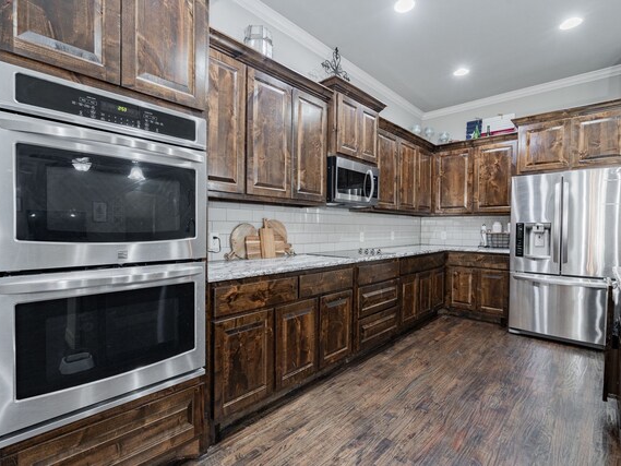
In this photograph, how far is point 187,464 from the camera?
1642 millimetres

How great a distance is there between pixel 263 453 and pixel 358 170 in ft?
7.67

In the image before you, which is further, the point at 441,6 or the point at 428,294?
the point at 428,294

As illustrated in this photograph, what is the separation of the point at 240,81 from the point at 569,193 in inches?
136

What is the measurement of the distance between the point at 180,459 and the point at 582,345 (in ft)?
12.7

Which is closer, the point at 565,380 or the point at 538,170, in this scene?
the point at 565,380

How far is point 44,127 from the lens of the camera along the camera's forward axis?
1.14m

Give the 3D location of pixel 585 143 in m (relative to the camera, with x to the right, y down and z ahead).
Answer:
(2.91, -0.95, 3.48)

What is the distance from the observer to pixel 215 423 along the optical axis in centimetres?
180

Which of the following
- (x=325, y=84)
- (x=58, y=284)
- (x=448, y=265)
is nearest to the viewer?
(x=58, y=284)

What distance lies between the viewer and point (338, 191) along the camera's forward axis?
2.86 meters

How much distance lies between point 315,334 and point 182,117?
5.52ft

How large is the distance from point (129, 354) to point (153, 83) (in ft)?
3.94

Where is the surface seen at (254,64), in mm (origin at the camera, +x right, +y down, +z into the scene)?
(-388, -1167, 2251)

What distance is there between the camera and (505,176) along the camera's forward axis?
13.8 feet

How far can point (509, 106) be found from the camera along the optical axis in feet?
14.9

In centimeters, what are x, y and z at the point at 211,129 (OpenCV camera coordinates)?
(-61, -64, 199)

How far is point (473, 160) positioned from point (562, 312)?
2140mm

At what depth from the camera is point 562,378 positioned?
2.66 metres

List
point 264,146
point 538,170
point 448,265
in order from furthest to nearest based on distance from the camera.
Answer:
point 448,265
point 538,170
point 264,146

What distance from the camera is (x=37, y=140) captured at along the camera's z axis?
1.14m

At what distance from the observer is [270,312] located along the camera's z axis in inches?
80.6

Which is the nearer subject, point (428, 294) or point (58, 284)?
point (58, 284)
